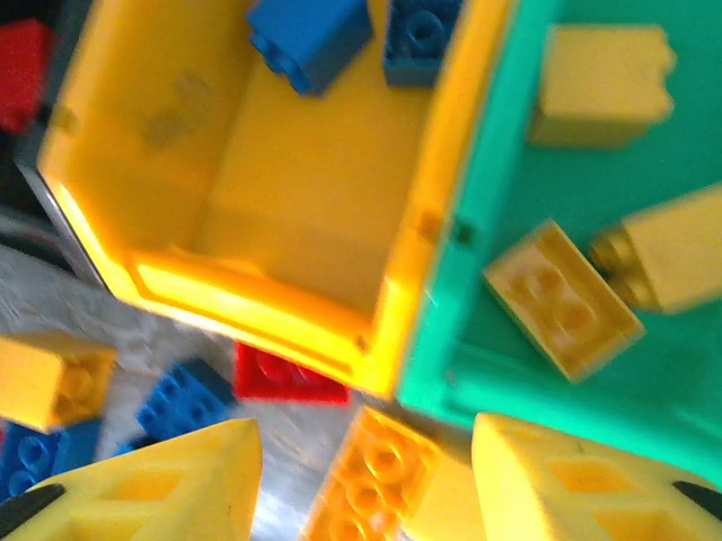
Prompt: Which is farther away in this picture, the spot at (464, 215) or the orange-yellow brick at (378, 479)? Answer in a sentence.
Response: Between the orange-yellow brick at (378, 479) and the spot at (464, 215), the one that lies farther from the camera is the orange-yellow brick at (378, 479).

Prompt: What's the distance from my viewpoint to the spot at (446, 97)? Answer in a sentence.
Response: The z-distance from the camera to the spot at (446, 97) is 11.4 centimetres.

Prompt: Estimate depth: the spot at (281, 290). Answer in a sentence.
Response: From the lens, the spot at (281, 290) is about 16.4 centimetres away.

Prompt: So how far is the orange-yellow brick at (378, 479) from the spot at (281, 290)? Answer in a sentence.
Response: Between the orange-yellow brick at (378, 479) and the spot at (281, 290), the distance is 8.1 centimetres.

